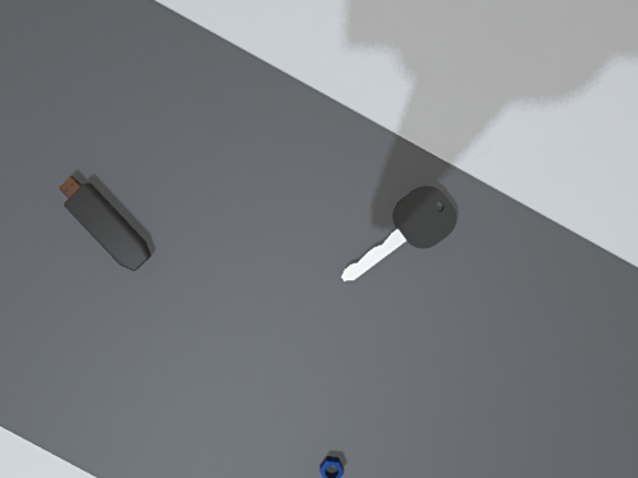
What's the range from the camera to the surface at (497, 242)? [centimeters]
About 22.1 cm

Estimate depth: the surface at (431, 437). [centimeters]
About 23.0 cm

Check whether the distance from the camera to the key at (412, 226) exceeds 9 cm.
Yes

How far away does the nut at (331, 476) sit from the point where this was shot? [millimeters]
About 231 mm

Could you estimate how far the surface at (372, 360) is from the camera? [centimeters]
About 22.8 cm

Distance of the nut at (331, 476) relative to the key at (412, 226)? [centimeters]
About 11.8 cm

